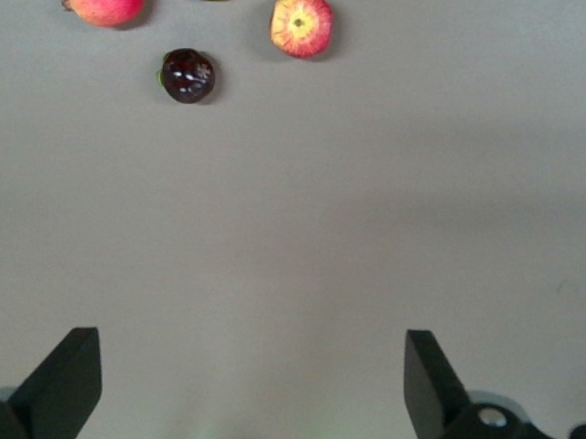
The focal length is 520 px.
### After a left-right flip of the picture, where would the small dark maroon fruit located at <187, 75> sit relative to the apple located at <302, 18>: right or left?
a: right
b: left
a

### Measured horizontally, which is nearer the right border of the photo: the small dark maroon fruit located at <187, 75> or the apple?
a: the apple
b: the small dark maroon fruit
a

